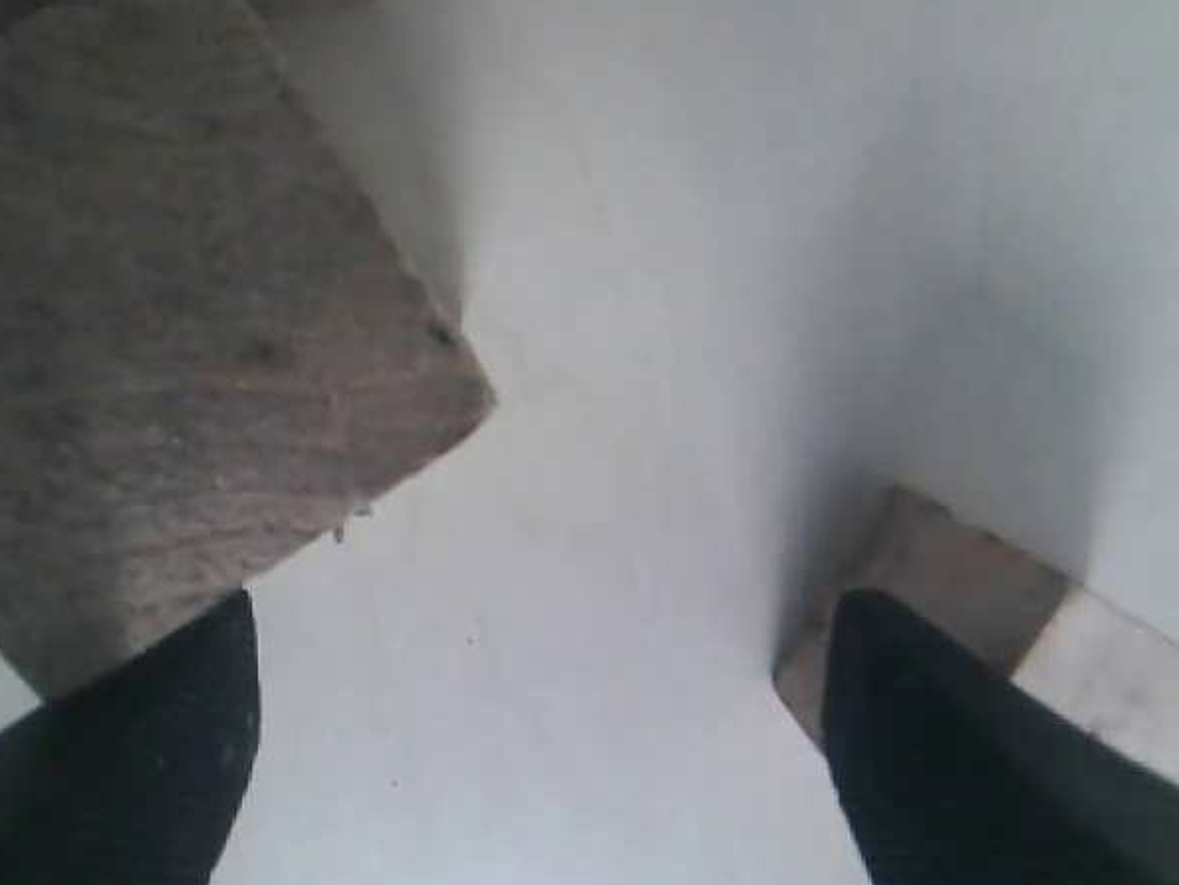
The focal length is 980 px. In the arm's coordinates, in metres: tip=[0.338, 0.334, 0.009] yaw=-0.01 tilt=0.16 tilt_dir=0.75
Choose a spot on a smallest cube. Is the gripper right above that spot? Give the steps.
Smallest cube: pixel (983, 598)
Going straight down, the gripper lands at: (514, 561)
Offset right in the image: about 0.058 m
Offset up in the image: about 0.005 m (measured in the arm's xy plane; from this camera angle, the point appears below the landing spot)
Image right, in the arm's axes = (cos(yaw), sin(yaw)) = (cos(-0.01), sin(-0.01)) = (1.000, -0.010)
Image up, in the arm's axes = (-sin(yaw), cos(yaw)) = (0.010, 1.000)
Move = offset right * image right + offset up * image up = 0.058 * (1.000, -0.010) + 0.005 * (0.010, 1.000) = (0.058, 0.004) m
Goal = tip + move = (0.338, 0.334) + (0.058, 0.004) = (0.396, 0.338) m
Distance to move = sqrt(0.058^2 + 0.004^2) = 0.058 m
Lined up (within 0.02 m)? 0.058 >= 0.02, so no
